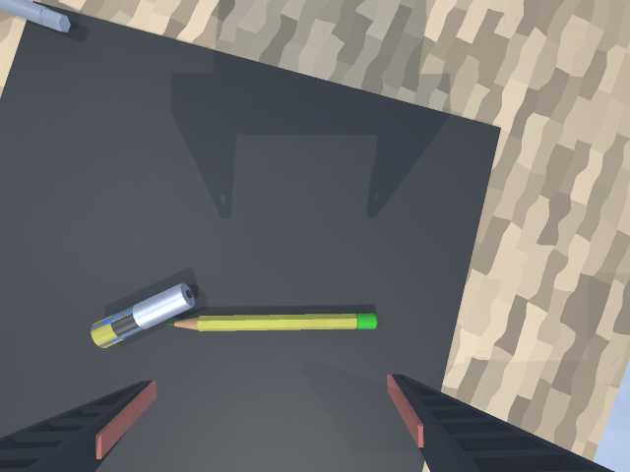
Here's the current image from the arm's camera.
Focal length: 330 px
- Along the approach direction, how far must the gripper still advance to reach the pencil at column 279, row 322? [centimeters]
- 7.1 cm
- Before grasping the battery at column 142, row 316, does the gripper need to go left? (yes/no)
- yes
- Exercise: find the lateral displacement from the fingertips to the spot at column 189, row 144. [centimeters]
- left by 5.5 cm
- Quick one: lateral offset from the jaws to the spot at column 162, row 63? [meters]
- left by 0.072 m
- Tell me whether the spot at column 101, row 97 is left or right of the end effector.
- left
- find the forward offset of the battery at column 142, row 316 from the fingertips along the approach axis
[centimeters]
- 6.5 cm
